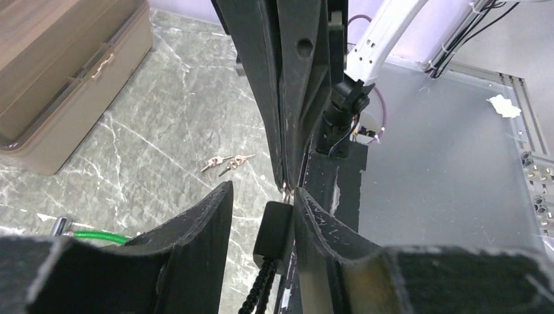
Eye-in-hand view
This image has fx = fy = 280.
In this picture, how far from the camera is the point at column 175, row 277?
6.2 cm
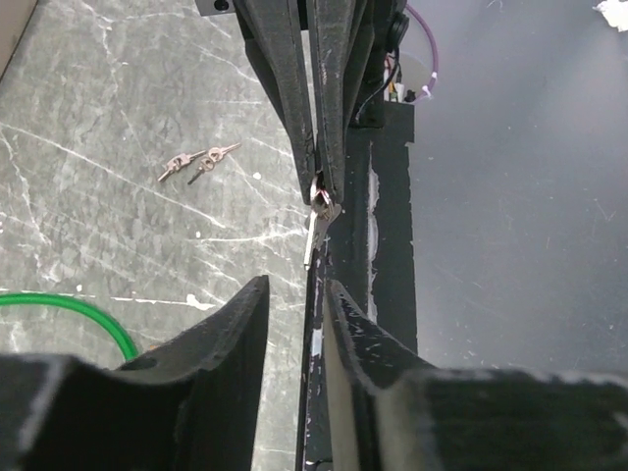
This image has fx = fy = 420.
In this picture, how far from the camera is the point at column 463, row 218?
54.1 cm
